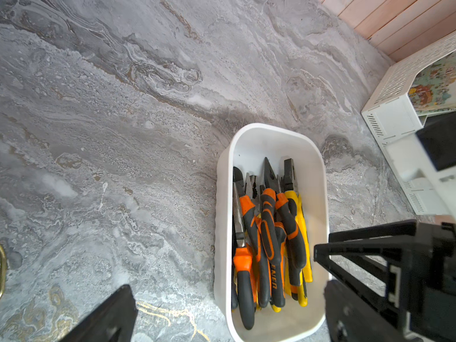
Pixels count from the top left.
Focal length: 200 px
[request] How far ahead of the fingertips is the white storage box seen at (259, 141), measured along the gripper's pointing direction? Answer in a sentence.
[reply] Depth-wise, along the approach, the white storage box seen at (259, 141) lies in front of the fingers by 20.2 centimetres.
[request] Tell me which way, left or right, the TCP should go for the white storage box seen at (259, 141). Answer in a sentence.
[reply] Relative to my fingers, the white storage box seen at (259, 141) is on my right.
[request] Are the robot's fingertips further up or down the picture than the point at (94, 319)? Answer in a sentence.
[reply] In the picture, the robot's fingertips appear further up.
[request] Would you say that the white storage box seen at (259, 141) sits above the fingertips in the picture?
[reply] Yes.
